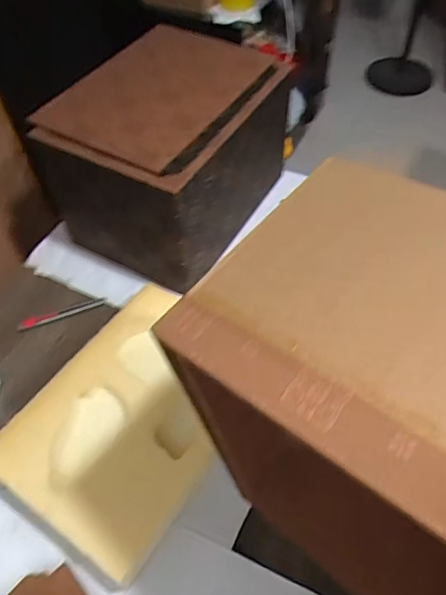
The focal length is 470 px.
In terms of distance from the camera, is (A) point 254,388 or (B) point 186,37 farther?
(B) point 186,37

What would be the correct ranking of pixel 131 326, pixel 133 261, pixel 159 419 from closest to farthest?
1. pixel 159 419
2. pixel 131 326
3. pixel 133 261

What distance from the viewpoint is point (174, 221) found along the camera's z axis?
2.127 feet

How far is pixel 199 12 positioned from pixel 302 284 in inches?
53.97

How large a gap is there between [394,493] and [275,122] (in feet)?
2.248

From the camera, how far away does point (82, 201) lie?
2.442ft

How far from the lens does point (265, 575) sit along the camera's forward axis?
535 millimetres

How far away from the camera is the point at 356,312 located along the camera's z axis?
0.267 metres

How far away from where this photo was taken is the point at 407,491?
0.675 ft

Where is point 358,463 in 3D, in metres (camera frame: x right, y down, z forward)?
(0.063, 0.077, 0.217)

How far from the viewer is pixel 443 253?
277 millimetres

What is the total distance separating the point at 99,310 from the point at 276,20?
3.570 ft

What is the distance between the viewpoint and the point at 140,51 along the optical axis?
30.42 inches

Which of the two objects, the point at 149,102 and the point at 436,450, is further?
the point at 149,102

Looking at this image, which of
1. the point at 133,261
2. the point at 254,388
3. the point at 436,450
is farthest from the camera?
the point at 133,261

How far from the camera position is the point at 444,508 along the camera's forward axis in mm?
198

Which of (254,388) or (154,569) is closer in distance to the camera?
(254,388)

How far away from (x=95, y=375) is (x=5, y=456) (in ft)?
0.492

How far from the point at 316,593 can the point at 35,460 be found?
0.369 m

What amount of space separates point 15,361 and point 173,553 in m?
0.386

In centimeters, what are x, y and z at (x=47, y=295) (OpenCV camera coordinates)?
(-29.4, -0.3, 78.5)

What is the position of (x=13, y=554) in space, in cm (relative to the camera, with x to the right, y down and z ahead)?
(-25.3, 31.1, 56.6)

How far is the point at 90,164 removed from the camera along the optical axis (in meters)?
0.659
